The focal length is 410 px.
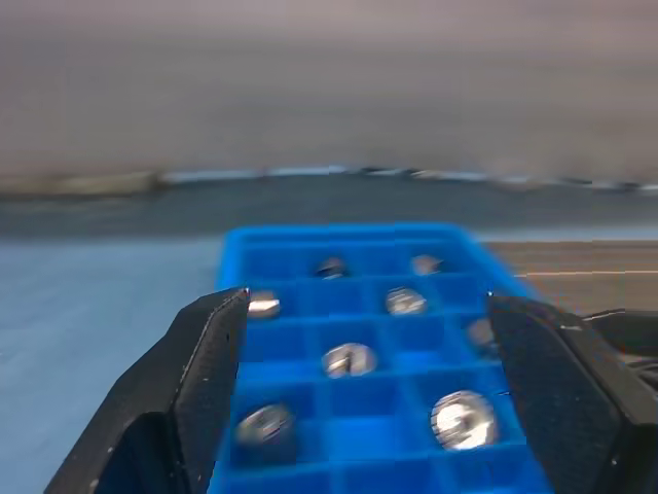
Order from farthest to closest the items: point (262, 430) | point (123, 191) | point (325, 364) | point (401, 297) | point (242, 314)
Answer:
1. point (123, 191)
2. point (401, 297)
3. point (325, 364)
4. point (262, 430)
5. point (242, 314)

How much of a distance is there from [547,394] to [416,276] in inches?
11.20

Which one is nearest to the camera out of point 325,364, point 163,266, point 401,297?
point 325,364

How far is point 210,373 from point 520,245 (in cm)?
43.8

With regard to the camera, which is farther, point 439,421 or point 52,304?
point 52,304

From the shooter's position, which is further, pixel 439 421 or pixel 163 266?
pixel 163 266

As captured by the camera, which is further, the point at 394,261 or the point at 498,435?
the point at 394,261

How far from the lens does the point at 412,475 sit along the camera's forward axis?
0.658 feet

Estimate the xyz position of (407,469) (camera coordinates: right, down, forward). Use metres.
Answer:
(0.039, 0.109, 0.201)

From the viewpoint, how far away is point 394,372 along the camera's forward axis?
253 mm

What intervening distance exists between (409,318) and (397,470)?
0.122 meters

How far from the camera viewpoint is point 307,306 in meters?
0.329

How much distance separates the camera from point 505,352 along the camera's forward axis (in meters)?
0.093

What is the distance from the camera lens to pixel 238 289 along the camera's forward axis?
3.90 inches

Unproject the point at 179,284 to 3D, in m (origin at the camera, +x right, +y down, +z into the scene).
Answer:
(-0.147, 0.032, 0.397)

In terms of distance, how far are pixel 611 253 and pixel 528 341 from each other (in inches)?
18.68

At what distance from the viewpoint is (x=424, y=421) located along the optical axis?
226 mm

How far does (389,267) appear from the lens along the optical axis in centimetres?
38.7

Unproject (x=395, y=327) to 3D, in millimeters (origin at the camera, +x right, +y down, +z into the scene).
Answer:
(49, 57, 301)

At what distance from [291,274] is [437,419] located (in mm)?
186

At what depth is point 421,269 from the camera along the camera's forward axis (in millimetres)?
381

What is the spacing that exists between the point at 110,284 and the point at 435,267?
317mm

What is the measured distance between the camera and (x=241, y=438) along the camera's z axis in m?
0.219
